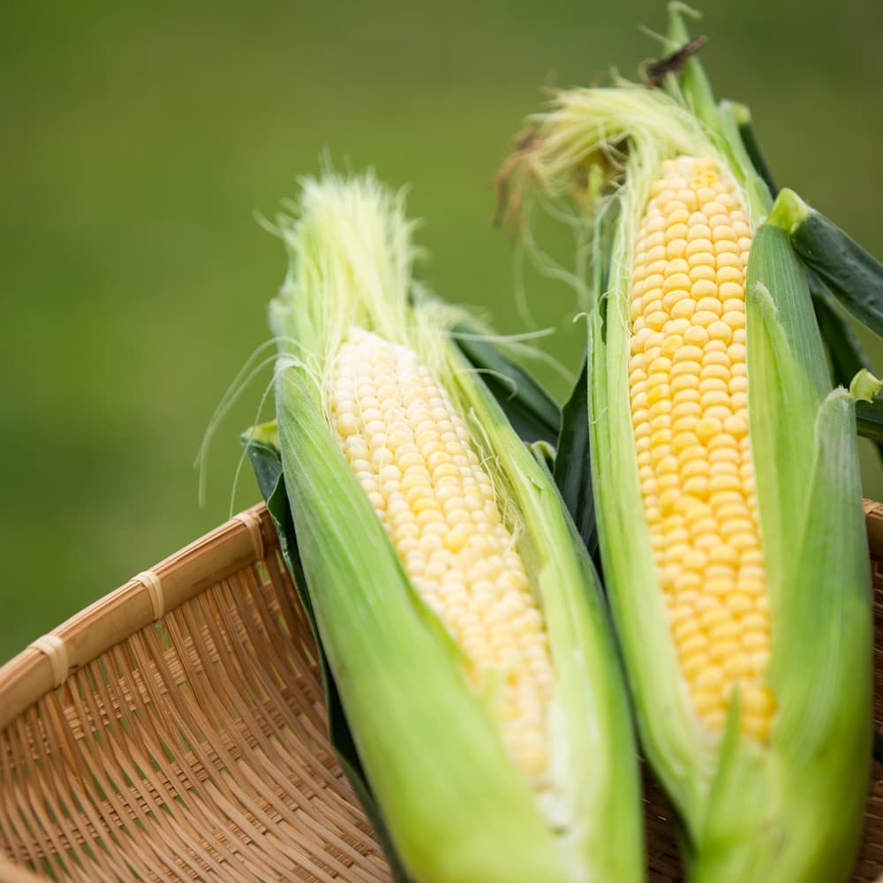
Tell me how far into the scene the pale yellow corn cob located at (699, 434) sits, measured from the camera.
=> I'd say 41.7 cm.
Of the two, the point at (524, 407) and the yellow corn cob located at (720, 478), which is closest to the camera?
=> The yellow corn cob located at (720, 478) is in front.
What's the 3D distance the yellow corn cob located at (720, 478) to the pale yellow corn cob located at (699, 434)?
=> Around 1.7 cm.
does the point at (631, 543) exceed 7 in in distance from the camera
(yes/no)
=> Yes.
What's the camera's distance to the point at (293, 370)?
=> 48.8 cm.
